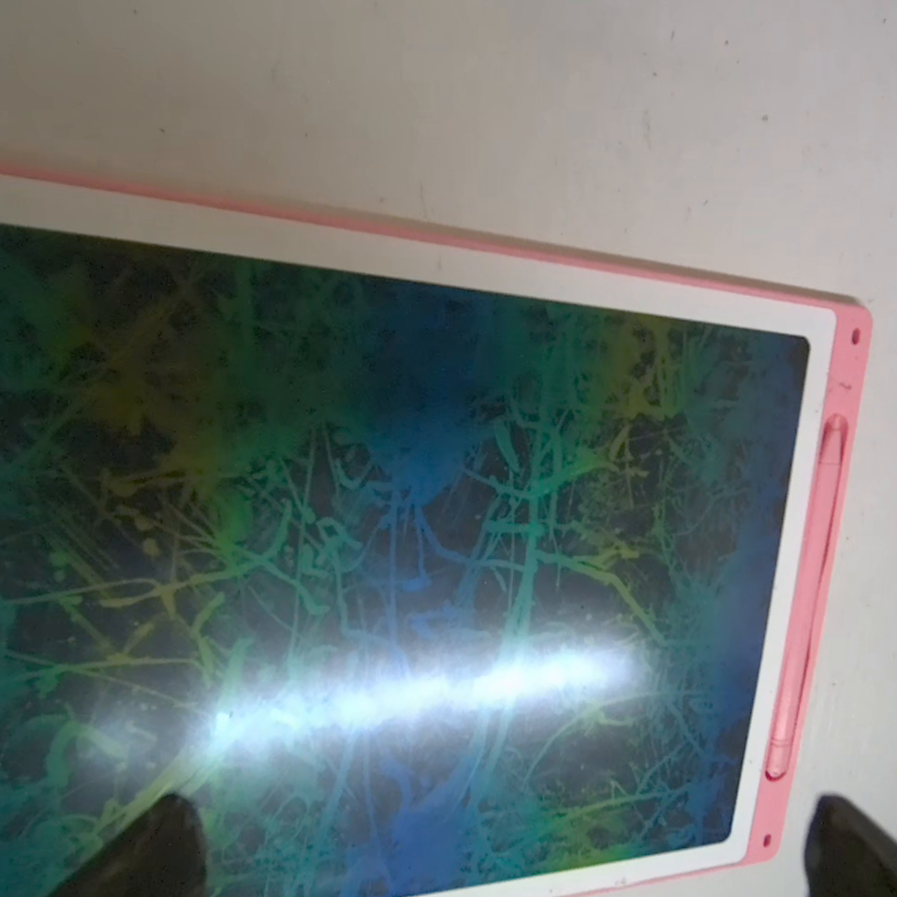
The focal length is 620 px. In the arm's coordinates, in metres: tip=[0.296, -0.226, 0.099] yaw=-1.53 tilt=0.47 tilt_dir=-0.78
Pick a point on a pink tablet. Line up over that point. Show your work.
Pink tablet: at (332, 553)
Spot straight below the gripper: (401, 625)
Error right in the picture ≈ -0.018 m
Error up in the picture ≈ 0.021 m
Picture right, in the arm's axes = (cos(yaw), sin(yaw)) = (cos(-1.53), sin(-1.53)) = (0.041, -0.999)
Picture up, in the arm's axes = (-sin(yaw), cos(yaw)) = (0.999, 0.041)
Move = error right * picture right + error up * picture up = -0.018 * (0.041, -0.999) + 0.021 * (0.999, 0.041) = (0.020, 0.019) m
Goal = tip + move = (0.296, -0.226) + (0.020, 0.019) = (0.316, -0.207) m
Distance to move = sqrt(0.020^2 + 0.019^2) = 0.028 m
Lined up before moving (within 0.02 m)? 0.028 >= 0.02, so no
